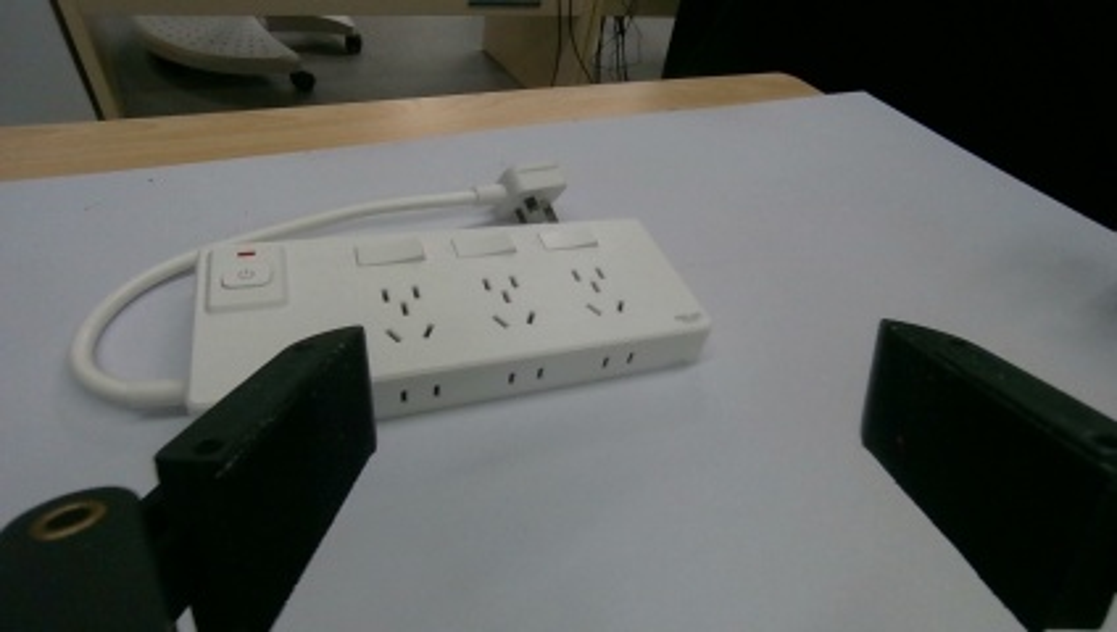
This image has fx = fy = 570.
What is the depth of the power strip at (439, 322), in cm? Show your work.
Physical span ≈ 21.2 cm
Edge pixels: (194, 338), (699, 306)
Span in pixels = sqrt((699 - 194)^2 + (338 - 306)^2) = 506 px
Depth = focal length * physical span / span in pixels = 570 * 21.2 / 506 = 23.9 cm
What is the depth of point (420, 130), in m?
0.44
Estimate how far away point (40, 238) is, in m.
0.26
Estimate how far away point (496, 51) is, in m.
2.09
